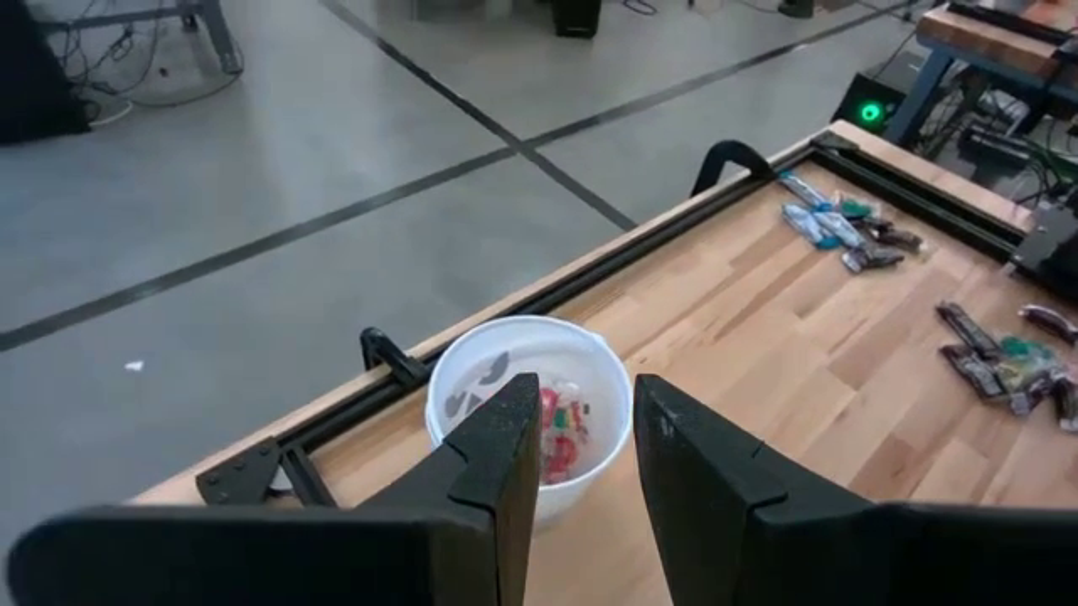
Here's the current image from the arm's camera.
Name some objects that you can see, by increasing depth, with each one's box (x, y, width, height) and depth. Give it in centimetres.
white plastic bucket: [424, 316, 208, 211], 44.8 cm
dark brown candy bar: [940, 345, 67, 56], 58.5 cm
dark brown candy bar: [937, 301, 65, 59], 65.5 cm
dark brown candy bar: [841, 246, 64, 27], 70.8 cm
dark brown candy bar: [874, 229, 49, 25], 74.0 cm
green candy packet: [832, 190, 42, 31], 78.7 cm

